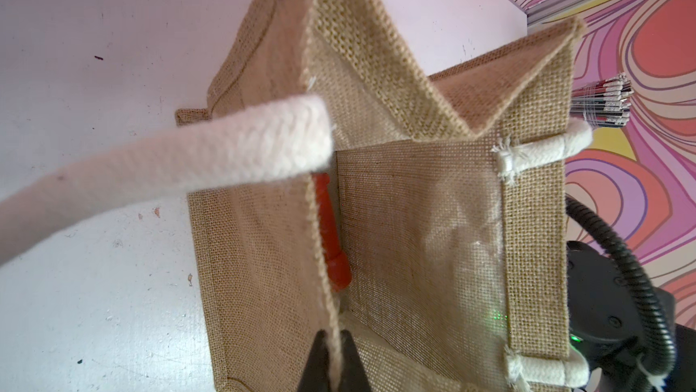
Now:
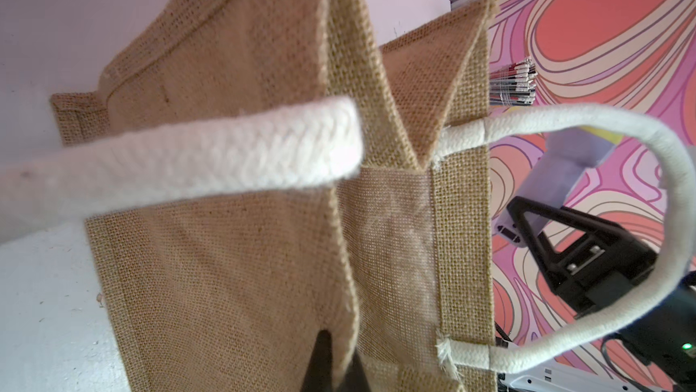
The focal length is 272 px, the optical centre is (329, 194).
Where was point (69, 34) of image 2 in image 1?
[189, 61]
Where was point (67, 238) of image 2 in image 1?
[173, 225]
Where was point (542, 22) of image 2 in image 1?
[641, 33]
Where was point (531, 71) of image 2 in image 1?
[625, 89]
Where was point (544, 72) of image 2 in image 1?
[643, 89]
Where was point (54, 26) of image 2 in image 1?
[179, 56]
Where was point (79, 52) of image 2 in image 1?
[194, 75]
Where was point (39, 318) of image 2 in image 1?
[148, 287]
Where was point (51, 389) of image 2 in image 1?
[150, 347]
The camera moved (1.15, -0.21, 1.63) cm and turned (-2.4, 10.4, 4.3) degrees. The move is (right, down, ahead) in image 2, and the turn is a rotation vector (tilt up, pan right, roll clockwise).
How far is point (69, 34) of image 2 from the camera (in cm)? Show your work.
Match in image 1: (189, 61)
Lens distortion: small, but non-square pixels can throw off triangulation
Depth by eye ≈ 19.5 cm
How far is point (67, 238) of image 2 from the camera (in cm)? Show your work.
Match in image 1: (173, 225)
Lens distortion: small
Without the rotation = (173, 225) rotated by (2.4, -10.4, -4.3) degrees = (103, 232)
Shift in x = 103 − 67 = 36 px
Pixels from centre = 103 − 329 = -226 px
Depth = (focal length × move right − pixels from centre × move ahead) / shift = (272 × 1.15 − (-226) × 1.63) / 36 = (312.8 − (-368.38)) / 36 = 681.18 / 36 = 18.9 cm
